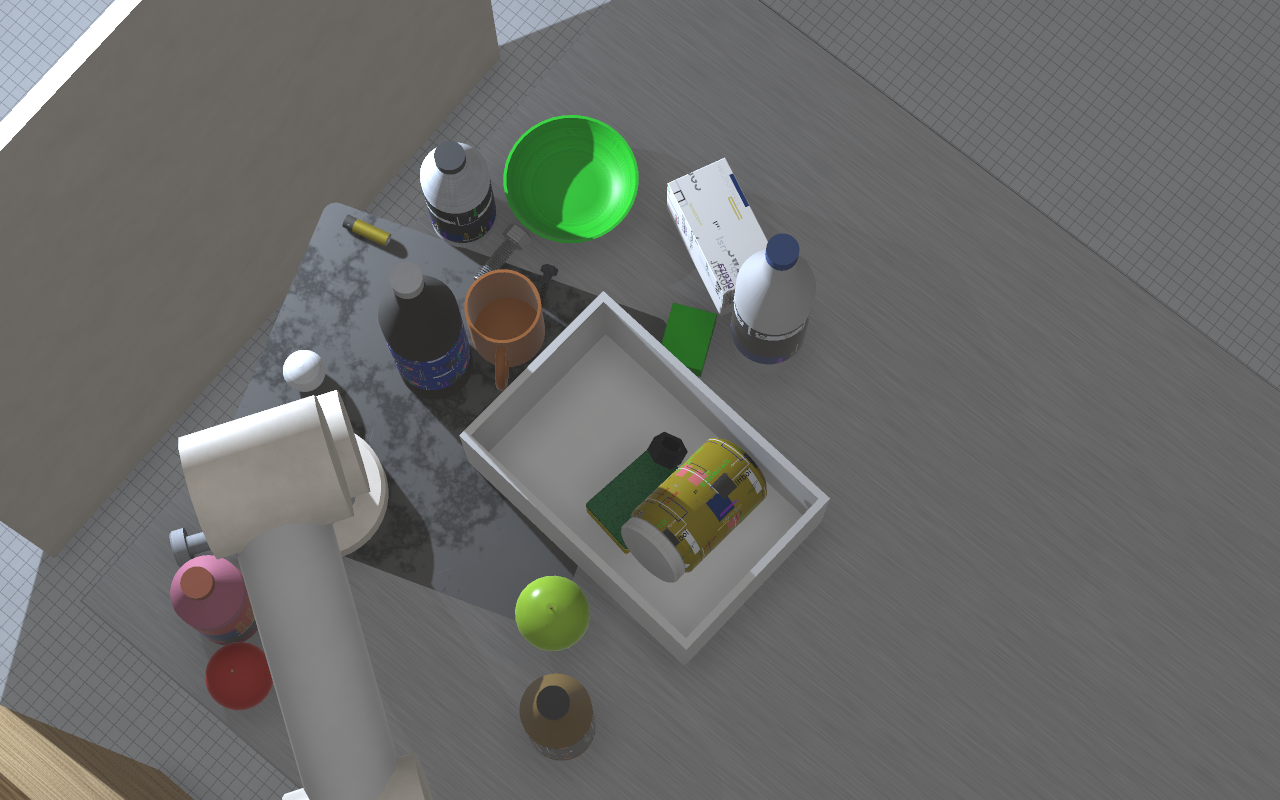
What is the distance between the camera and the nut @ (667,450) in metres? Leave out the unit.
2.27
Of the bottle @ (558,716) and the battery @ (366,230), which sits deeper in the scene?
battery
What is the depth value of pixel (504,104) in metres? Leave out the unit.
3.34
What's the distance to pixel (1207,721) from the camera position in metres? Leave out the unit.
2.26
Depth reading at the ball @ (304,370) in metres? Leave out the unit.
2.31
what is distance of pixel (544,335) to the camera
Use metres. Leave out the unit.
2.36
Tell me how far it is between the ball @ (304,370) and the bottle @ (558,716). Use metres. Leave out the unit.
0.48
